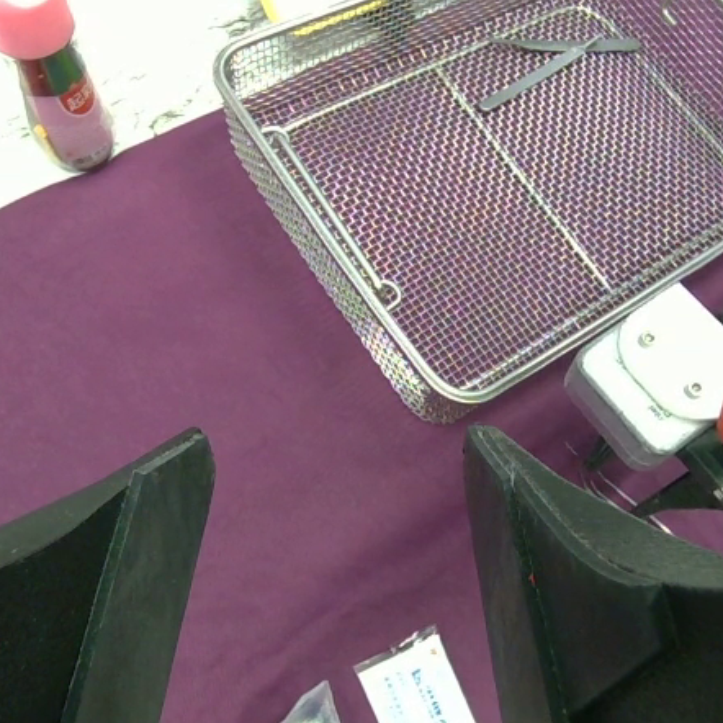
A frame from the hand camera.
1. My fingers vs the white packet at pixel (411, 684): how far apart, left to right? [centimetres] A rough figure will do.
Right by 3 centimetres.
